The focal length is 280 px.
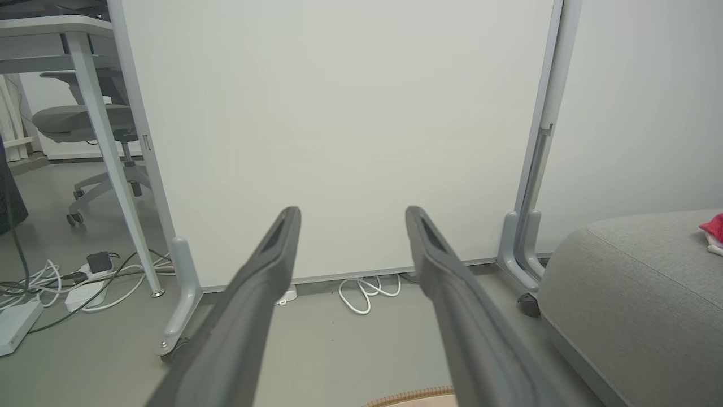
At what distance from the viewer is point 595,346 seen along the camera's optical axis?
49.2cm

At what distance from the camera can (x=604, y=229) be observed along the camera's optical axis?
0.545 metres

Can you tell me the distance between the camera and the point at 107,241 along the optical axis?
4.097 feet

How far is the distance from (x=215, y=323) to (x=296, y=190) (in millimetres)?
682

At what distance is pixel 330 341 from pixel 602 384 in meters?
0.571

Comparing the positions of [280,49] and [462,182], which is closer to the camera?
[280,49]

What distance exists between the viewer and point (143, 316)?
78.9 cm

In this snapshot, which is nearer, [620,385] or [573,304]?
[620,385]

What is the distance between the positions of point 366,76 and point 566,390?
2.710 feet

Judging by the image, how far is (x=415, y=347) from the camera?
69.0 cm

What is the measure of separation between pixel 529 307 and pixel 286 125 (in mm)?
823

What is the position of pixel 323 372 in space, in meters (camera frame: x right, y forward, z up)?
(-0.090, 0.631, -0.413)

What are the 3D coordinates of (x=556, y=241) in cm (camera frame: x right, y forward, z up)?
(65.0, 92.4, -16.1)

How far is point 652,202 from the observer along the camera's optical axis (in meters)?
0.918

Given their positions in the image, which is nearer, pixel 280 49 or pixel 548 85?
pixel 280 49

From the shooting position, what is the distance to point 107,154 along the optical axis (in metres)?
0.732

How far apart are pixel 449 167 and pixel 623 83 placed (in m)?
0.537

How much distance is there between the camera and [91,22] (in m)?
0.544

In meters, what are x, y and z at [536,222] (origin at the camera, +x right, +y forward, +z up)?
(0.550, 0.872, -0.090)

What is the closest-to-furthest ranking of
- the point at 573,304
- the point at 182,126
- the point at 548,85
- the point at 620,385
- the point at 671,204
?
1. the point at 620,385
2. the point at 573,304
3. the point at 182,126
4. the point at 548,85
5. the point at 671,204

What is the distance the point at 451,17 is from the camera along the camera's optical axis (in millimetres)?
627

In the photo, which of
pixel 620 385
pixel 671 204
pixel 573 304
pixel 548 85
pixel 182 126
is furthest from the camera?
pixel 671 204

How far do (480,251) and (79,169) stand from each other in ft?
10.551
